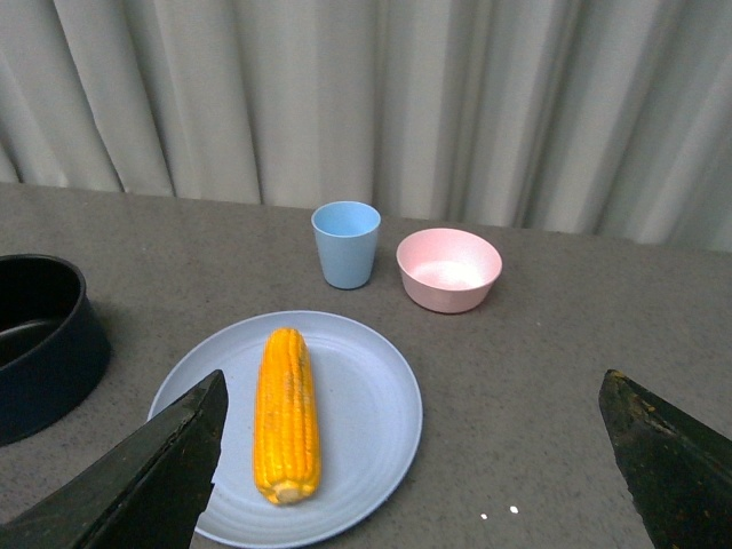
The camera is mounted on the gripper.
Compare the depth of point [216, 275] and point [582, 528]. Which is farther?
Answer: point [216, 275]
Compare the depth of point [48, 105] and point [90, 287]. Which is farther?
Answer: point [48, 105]
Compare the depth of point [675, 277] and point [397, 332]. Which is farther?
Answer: point [675, 277]
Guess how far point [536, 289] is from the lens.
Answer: about 0.549 metres
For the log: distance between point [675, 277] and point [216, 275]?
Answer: about 0.578 metres
